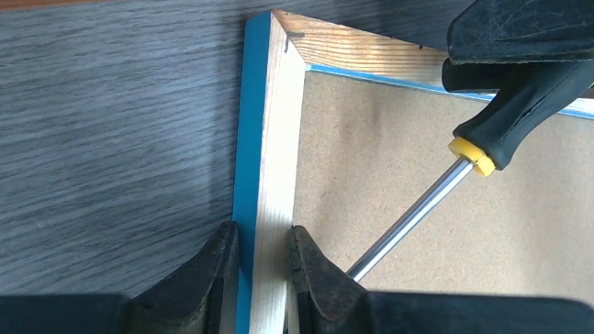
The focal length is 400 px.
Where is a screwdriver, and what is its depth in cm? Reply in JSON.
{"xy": [543, 86], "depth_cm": 12.3}
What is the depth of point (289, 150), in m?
0.138
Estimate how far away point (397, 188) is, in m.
0.178
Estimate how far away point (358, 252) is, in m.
0.173
